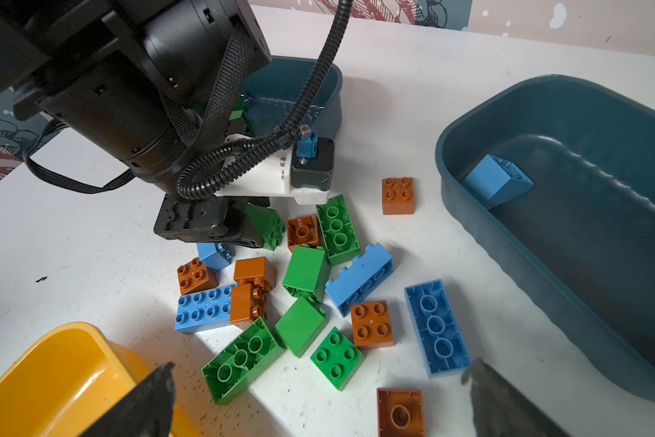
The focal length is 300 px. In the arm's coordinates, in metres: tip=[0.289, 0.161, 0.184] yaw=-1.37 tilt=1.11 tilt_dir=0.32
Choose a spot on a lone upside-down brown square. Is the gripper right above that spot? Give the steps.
Lone upside-down brown square: pixel (401, 417)
Where the gripper would land: (370, 415)
Error right in the picture ≈ 0.023 m
Error up in the picture ≈ -0.003 m
Picture right, in the arm's axes = (cos(yaw), sin(yaw)) = (cos(-1.37), sin(-1.37)) = (0.199, -0.980)
Picture up, in the arm's axes = (-sin(yaw), cos(yaw)) = (0.980, 0.199)
Move = error right · picture right + error up · picture up = 0.023 · (0.199, -0.980) + (-0.003) · (0.980, 0.199) = (0.002, -0.023) m
New position = tip + move = (0.289, 0.161) + (0.002, -0.023) = (0.291, 0.138) m
Distance to move = √(0.002² + (-0.023)²) = 0.023 m
Lined up (within 0.02 m)? 0.023 ≥ 0.02, so no
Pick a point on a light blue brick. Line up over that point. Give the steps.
Light blue brick: pixel (497, 180)
Where the gripper would land: (370, 415)
Error right in the picture ≈ 0.135 m
Error up in the picture ≈ 0.163 m
Picture right, in the arm's axes = (cos(yaw), sin(yaw)) = (cos(-1.37), sin(-1.37)) = (0.199, -0.980)
Picture up, in the arm's axes = (-sin(yaw), cos(yaw)) = (0.980, 0.199)
Move = error right · picture right + error up · picture up = 0.135 · (0.199, -0.980) + 0.163 · (0.980, 0.199) = (0.187, -0.100) m
New position = tip + move = (0.289, 0.161) + (0.187, -0.100) = (0.476, 0.061) m
Distance to move = √(0.187² + (-0.100)²) = 0.212 m
Lined up before moving (within 0.02 m)? 0.212 ≥ 0.02, so no
